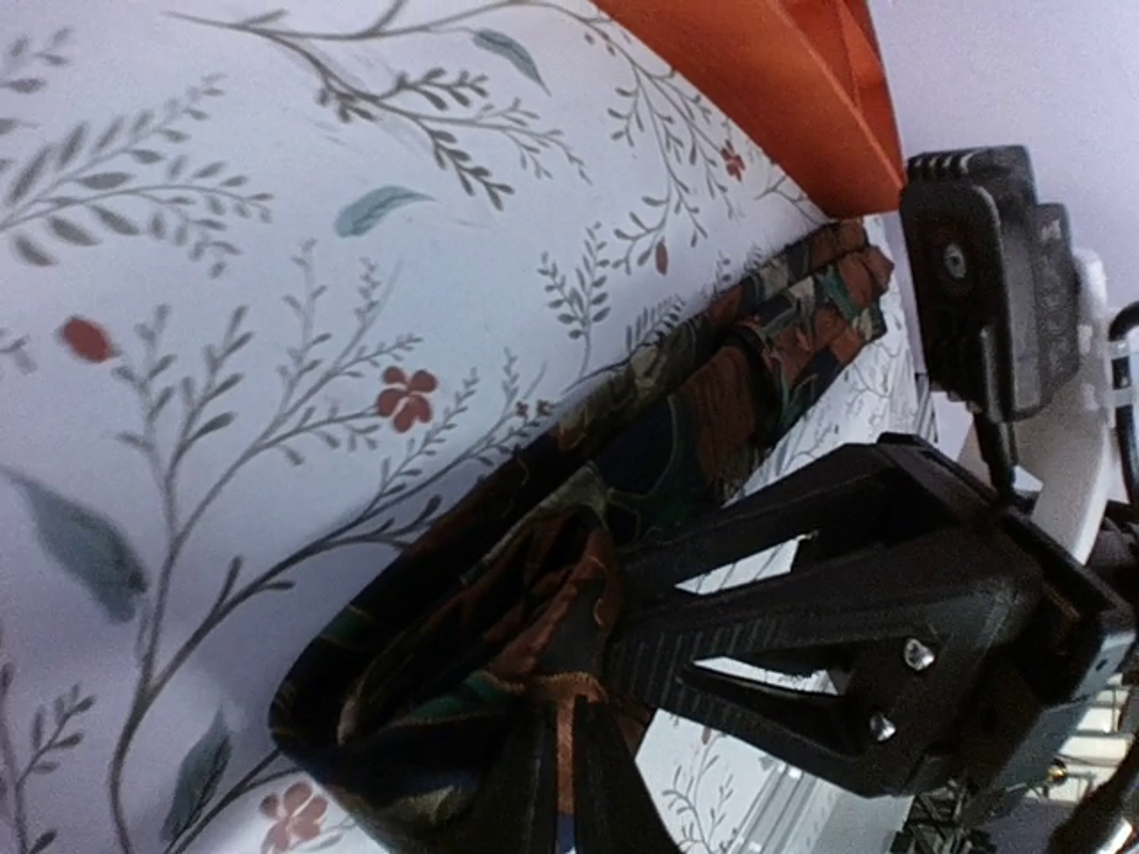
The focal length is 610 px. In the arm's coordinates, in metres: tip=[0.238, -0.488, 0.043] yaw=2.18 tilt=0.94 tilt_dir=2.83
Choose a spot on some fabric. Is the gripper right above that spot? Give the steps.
Fabric: pixel (397, 707)
Going straight down, the gripper lands at: (433, 671)
Offset right in the image ≈ -0.021 m
Offset up in the image ≈ 0.003 m
Image right, in the arm's axes = (cos(yaw), sin(yaw)) = (cos(2.18), sin(2.18)) = (-0.572, 0.820)
Image up, in the arm's axes = (-sin(yaw), cos(yaw)) = (-0.820, -0.572)
Move = offset right × image right + offset up × image up = -0.021 × (-0.572, 0.820) + 0.003 × (-0.820, -0.572) = (0.010, -0.019) m
Target = tip + move = (0.238, -0.488) + (0.010, -0.019) = (0.248, -0.507) m
Distance to move = √(0.010² + (-0.019)²) = 0.021 m
Lined up (within 0.02 m)? 0.021 ≥ 0.02, so no
